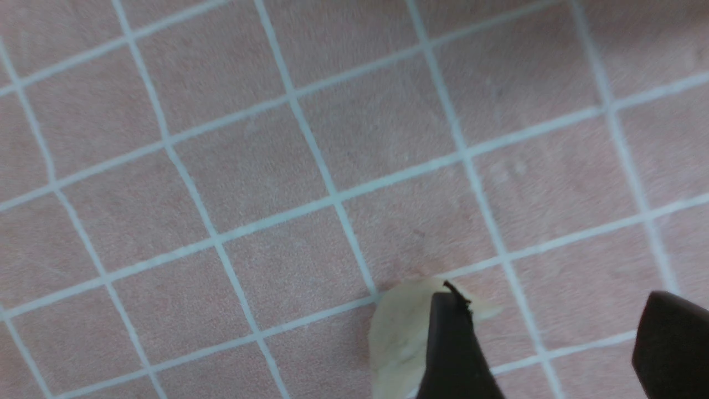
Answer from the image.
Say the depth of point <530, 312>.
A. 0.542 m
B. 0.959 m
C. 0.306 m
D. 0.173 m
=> D. 0.173 m
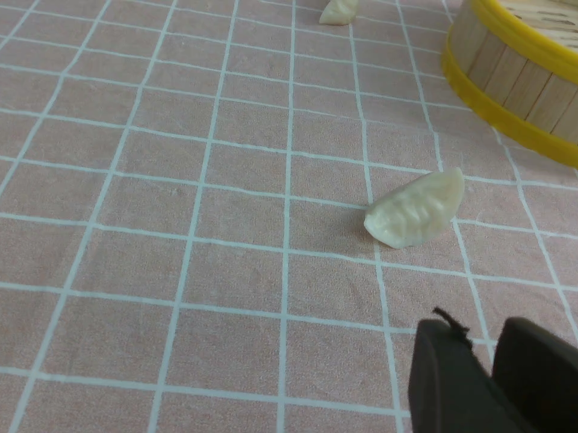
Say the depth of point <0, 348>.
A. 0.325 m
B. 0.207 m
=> B. 0.207 m
